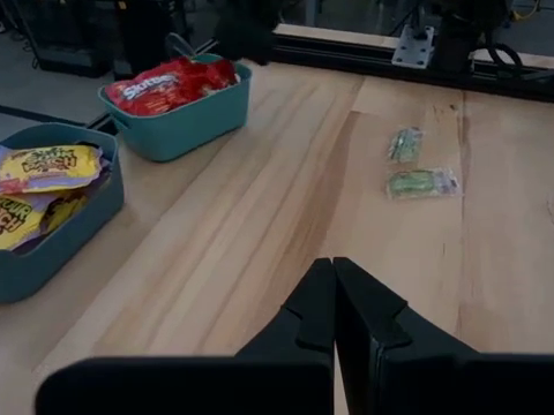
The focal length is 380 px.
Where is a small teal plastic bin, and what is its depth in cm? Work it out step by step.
Pixel: (163, 136)
Endpoints: (117, 127), (247, 103)
Size in the image = sqrt((247 - 117)**2 + (127 - 103)**2) = 132 px
Physical size ~ 13.9 cm
Distance = focal length * physical size / size in the image = 380 * 13.9 / 132 = 40.0 cm
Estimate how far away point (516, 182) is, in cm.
37.9
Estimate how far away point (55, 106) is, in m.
2.20
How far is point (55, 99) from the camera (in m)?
2.26
